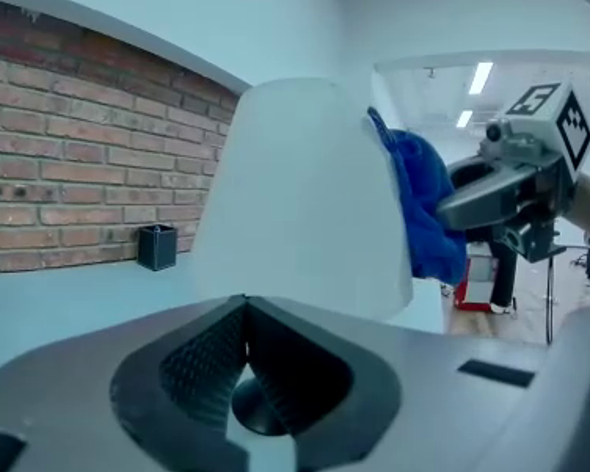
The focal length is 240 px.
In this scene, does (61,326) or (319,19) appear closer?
(61,326)

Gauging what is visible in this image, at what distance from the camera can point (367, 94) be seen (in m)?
1.693

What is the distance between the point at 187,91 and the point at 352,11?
1.998m

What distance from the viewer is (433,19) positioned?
1.399 m

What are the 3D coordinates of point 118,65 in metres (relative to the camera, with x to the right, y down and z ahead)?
(-0.510, -0.489, 0.449)

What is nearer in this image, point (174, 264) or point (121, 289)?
point (121, 289)

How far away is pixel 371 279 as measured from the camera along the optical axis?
0.543 feet

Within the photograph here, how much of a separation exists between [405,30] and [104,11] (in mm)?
2236

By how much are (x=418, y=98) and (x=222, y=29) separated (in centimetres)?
441.7

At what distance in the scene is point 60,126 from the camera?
0.376 meters

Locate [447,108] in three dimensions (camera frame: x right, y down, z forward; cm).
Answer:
(313.9, -229.1, 398.2)

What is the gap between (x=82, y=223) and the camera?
0.500 metres

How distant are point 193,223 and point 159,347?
2.848ft

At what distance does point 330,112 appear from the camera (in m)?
0.161

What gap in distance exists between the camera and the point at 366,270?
0.539ft

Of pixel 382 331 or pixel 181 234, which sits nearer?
pixel 382 331

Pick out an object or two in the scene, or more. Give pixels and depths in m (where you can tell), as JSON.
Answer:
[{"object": "cloth", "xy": [422, 207], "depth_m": 0.182}, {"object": "shade", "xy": [302, 196]}]

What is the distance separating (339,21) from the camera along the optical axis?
150.1cm
